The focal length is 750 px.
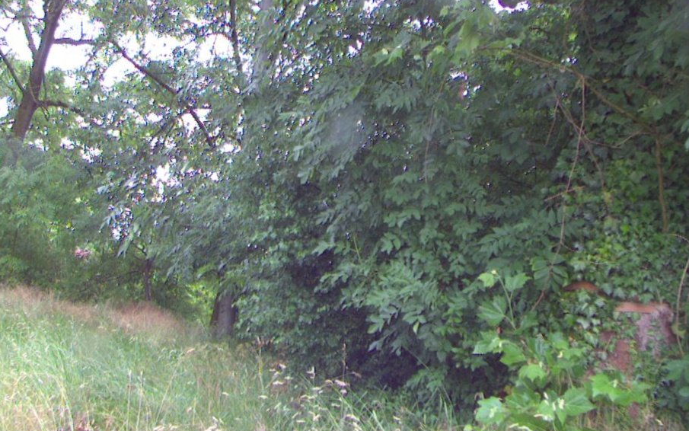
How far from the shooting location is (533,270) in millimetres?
4424

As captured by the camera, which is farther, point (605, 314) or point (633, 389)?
point (605, 314)

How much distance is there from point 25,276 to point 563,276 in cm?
1395

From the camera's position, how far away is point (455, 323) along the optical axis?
436cm

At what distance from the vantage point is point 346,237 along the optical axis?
494 centimetres

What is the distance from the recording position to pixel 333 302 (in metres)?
5.97

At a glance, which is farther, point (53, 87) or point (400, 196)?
point (53, 87)

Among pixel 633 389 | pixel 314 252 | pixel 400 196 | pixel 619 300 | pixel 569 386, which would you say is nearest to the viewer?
pixel 633 389

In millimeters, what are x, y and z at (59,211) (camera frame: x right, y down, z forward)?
(-5347, -87, 13653)

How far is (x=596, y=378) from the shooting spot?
13.8 feet

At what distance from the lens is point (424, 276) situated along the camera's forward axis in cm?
457

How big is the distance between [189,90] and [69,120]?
12.2 meters

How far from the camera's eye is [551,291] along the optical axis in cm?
436

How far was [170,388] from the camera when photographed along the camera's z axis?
658cm

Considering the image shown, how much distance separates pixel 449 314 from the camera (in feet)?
15.0

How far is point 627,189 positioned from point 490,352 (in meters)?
1.18

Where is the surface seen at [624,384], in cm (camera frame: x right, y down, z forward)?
(134, 79, 376)

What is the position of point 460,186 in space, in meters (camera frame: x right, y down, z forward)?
(0.69, -0.16, 4.70)

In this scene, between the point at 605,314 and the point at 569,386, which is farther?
the point at 605,314

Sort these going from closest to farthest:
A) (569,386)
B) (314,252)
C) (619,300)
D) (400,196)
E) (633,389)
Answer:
1. (633,389)
2. (569,386)
3. (619,300)
4. (400,196)
5. (314,252)

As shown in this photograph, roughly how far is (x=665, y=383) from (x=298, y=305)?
2561 mm

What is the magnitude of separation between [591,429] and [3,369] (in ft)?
15.3

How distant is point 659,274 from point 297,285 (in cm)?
261
